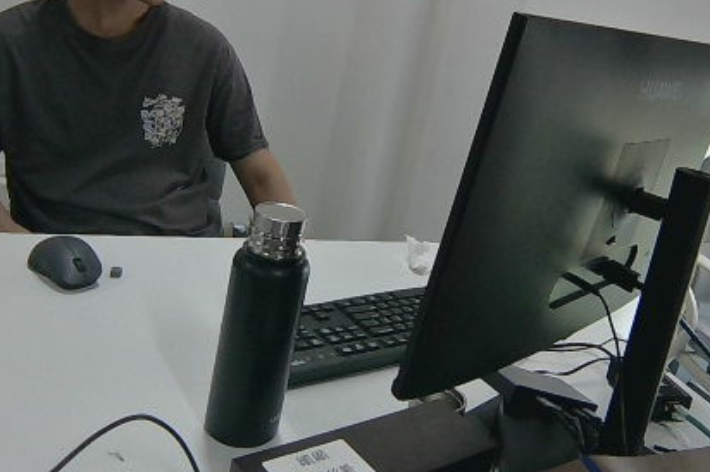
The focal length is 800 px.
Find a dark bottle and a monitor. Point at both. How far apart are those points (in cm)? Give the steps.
Dark bottle: at (267, 279), depth ≈ 69.9 cm
Monitor: at (593, 116), depth ≈ 66.1 cm
Offset in the image plane ≈ 31.1 cm
Depth offset = 69.9 - 66.1 = 3.8 cm
Straight-line distance = sqrt(offset in the image plane^2 + depth offset^2) = sqrt(31.1^2 + 3.8^2) = 31.3 cm
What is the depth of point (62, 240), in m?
1.003
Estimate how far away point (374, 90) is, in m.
2.312
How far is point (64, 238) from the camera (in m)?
1.008
